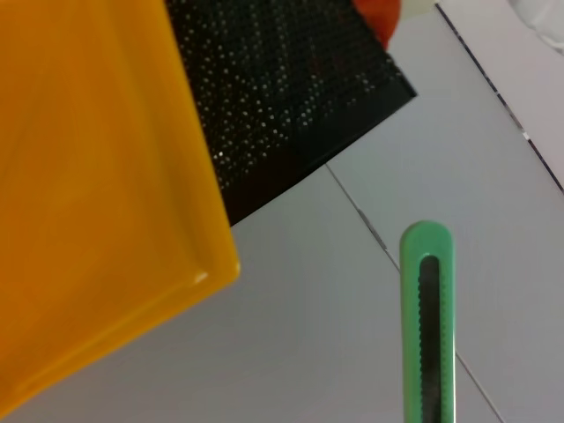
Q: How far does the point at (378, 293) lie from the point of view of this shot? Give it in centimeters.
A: 49.7
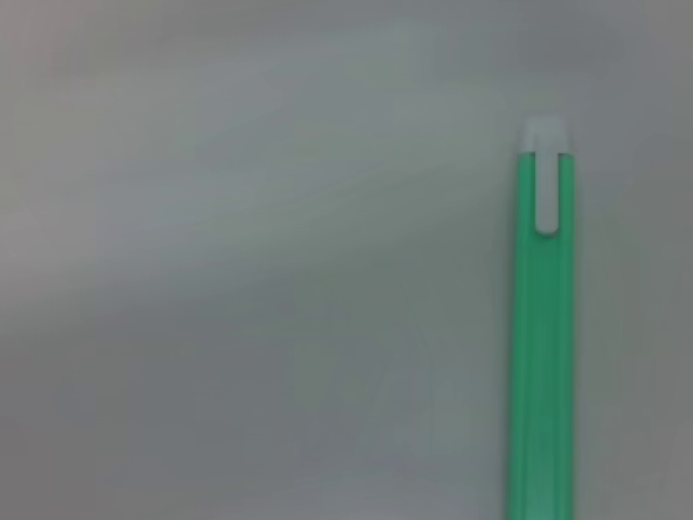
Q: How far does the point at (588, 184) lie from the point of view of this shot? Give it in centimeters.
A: 25.6
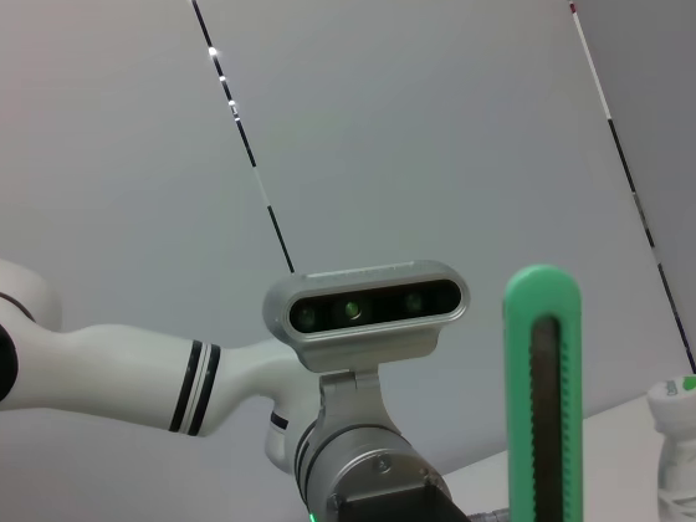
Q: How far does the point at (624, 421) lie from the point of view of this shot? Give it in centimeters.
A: 83.3
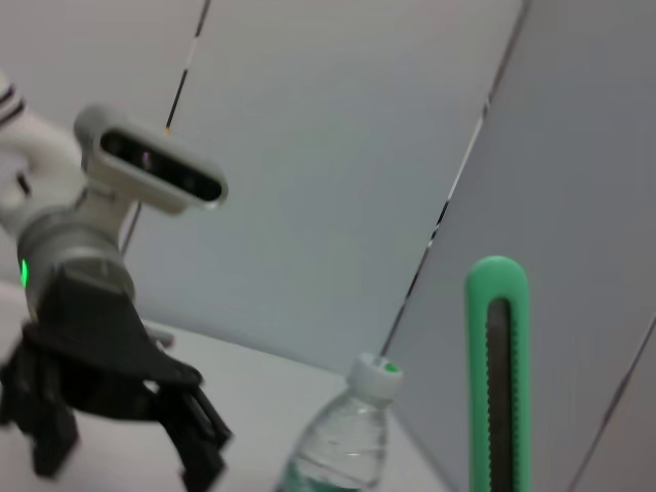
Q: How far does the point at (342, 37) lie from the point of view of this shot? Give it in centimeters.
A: 82.5
